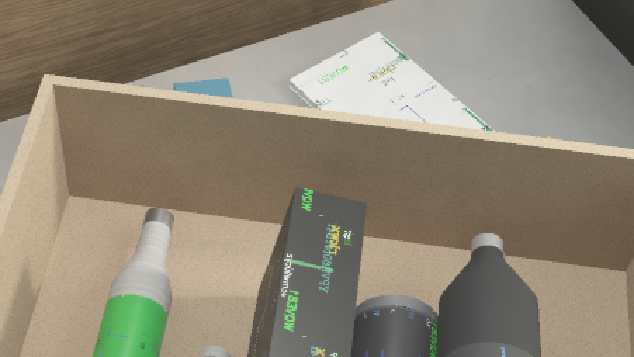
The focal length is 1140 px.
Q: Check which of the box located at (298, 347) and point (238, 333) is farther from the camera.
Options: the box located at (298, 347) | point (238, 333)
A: point (238, 333)
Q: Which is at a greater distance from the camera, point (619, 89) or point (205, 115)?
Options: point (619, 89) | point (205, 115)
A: point (619, 89)
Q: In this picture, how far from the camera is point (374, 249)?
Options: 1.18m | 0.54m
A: 1.18m
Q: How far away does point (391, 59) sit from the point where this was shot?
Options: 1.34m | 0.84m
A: 1.34m
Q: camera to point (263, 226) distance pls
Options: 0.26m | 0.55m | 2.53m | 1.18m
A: 1.18m
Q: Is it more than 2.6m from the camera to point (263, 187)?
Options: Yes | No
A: No
